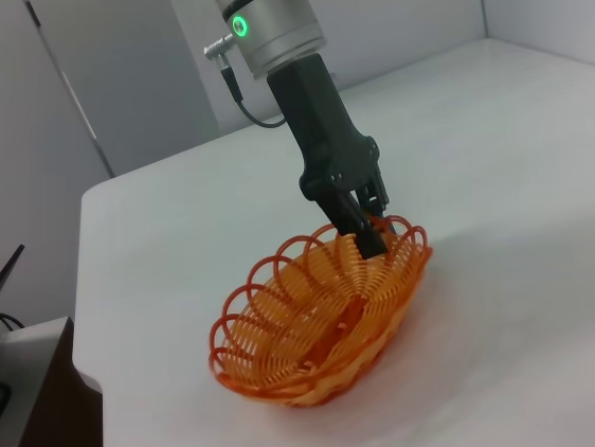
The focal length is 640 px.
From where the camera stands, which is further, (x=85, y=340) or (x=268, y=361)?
(x=85, y=340)

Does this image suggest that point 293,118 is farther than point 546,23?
No

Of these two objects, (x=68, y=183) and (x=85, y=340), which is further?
(x=68, y=183)

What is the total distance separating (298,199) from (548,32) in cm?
38.4

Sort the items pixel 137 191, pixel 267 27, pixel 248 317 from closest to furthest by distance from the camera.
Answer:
pixel 267 27, pixel 248 317, pixel 137 191

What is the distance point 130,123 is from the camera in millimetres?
1158

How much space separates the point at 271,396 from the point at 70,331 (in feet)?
2.464

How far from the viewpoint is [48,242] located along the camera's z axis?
123.3 centimetres

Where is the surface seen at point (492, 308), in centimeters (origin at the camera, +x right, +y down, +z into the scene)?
(12.7, 5.5, 41.6)

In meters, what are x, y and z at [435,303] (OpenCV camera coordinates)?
(0.095, 0.055, 0.437)

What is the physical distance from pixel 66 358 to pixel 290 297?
63.9 centimetres

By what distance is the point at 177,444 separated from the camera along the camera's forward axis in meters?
0.396

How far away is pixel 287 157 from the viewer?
0.748 m

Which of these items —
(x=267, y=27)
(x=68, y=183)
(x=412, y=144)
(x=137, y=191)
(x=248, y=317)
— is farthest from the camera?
(x=68, y=183)

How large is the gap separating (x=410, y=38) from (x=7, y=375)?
0.762 m

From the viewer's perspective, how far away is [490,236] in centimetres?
48.7

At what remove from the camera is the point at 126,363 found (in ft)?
1.594

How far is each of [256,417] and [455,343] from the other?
13.1 centimetres

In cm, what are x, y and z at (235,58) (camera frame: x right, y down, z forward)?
(-8.2, -21.8, 85.2)

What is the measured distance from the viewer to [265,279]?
20.83 inches

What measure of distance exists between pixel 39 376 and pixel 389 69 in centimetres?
66.8

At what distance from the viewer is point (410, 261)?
0.443 m

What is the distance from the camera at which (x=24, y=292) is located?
4.167 ft
